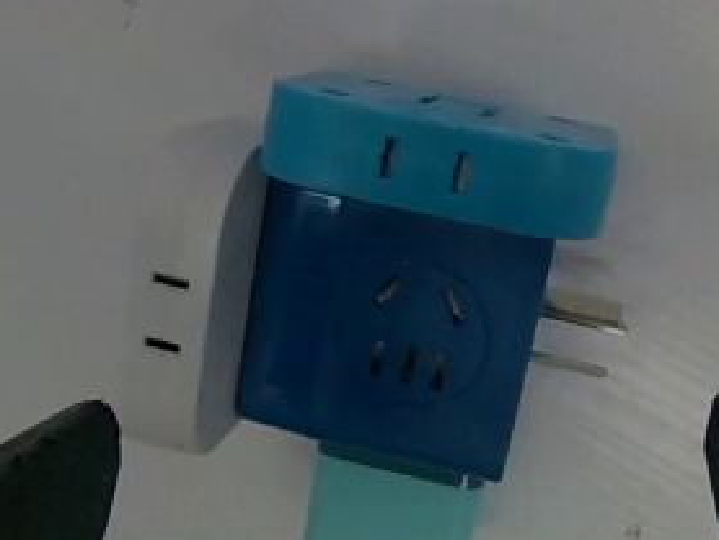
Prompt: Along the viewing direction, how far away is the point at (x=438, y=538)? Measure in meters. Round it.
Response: Approximately 0.24 meters.

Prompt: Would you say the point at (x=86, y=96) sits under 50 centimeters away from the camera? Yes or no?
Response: yes

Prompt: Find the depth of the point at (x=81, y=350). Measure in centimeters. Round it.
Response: 29 centimeters.

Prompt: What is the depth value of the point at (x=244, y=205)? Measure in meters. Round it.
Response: It's about 0.19 meters away.

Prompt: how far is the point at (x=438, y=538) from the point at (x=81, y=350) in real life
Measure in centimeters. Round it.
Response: About 12 centimeters apart.

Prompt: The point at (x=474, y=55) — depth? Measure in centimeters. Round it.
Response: 25 centimeters.

